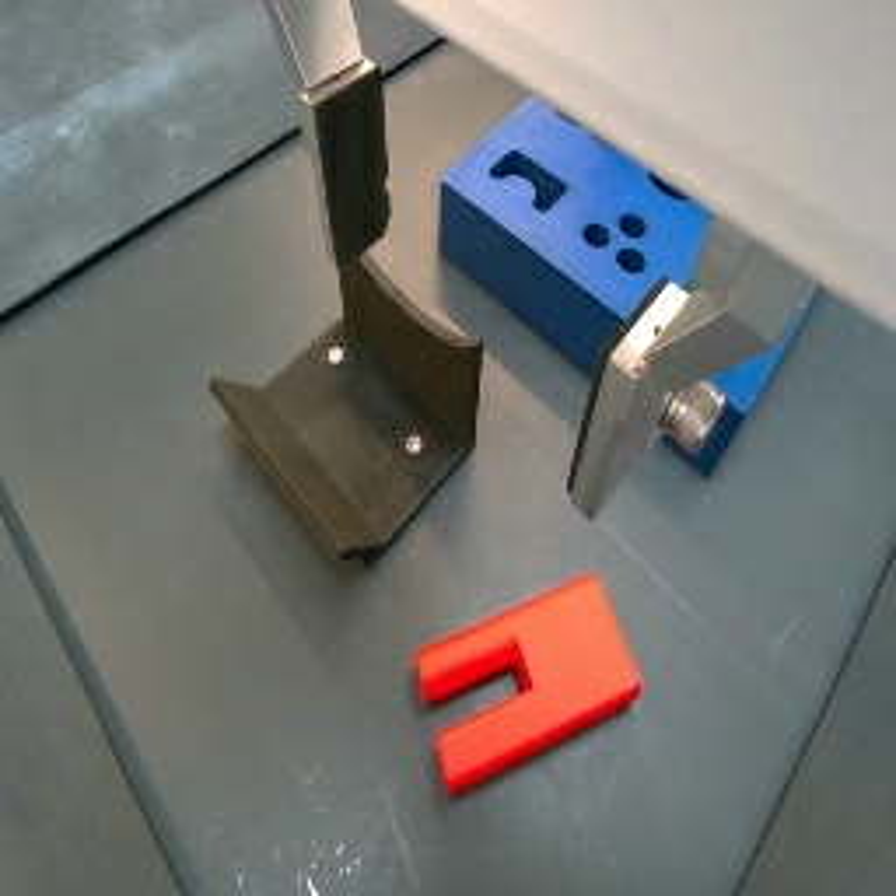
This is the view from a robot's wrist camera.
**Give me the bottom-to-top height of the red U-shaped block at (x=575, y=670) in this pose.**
roughly 20 millimetres

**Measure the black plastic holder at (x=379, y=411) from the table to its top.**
roughly 60 millimetres

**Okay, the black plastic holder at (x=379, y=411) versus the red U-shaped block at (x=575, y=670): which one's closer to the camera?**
the red U-shaped block

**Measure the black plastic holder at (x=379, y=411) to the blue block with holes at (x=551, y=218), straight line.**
roughly 149 millimetres

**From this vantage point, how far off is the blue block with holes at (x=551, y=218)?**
roughly 363 millimetres

